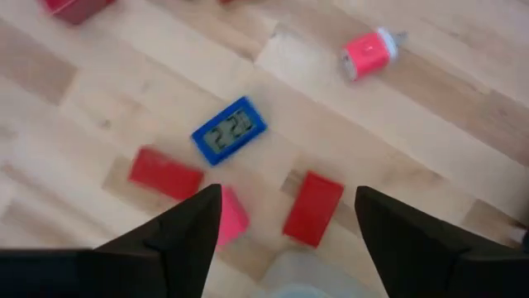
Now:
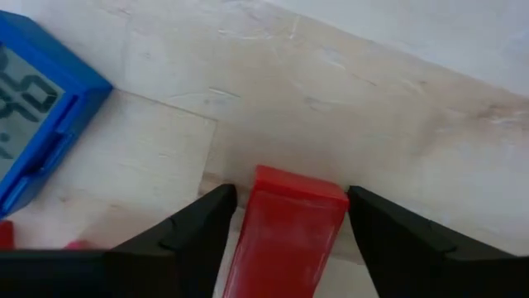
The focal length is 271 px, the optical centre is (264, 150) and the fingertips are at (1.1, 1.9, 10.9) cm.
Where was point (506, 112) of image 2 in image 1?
[422, 174]
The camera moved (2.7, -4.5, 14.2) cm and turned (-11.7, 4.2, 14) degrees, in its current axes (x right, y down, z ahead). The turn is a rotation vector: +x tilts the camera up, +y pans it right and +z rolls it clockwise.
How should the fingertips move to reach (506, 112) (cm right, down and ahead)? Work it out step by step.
In image 1: (422, 174)
Lens distortion: small
With the camera's turn undone = (422, 174) rotated by (11.7, -4.2, -14) degrees = (393, 83)
Shift in x = 393 - 506 = -113 px
Pixels from centre = 393 - 264 = 129 px
Depth = (focal length · move right - pixels from centre · move ahead) / shift = (271 · 2.7 - 129 · 14.2) / (-113) = (731.7 - 1831.8) / (-113) = -1100.1 / (-113) = 9.7 cm
Right of the camera = (x - centre x) · depth / focal length = (506 - 264) · 9.7 / 271 = 8.7 cm
Down from the camera = (y - centre y) · depth / focal length = (112 - 150) · 9.7 / 271 = -1.4 cm
Offset = (right, down, depth) - fingertips = (8.7, -1.4, 9.7) - (1.1, 1.9, 10.9) = (7.6, -3.3, -1.2) cm
Is that point where the fingertips would close? no
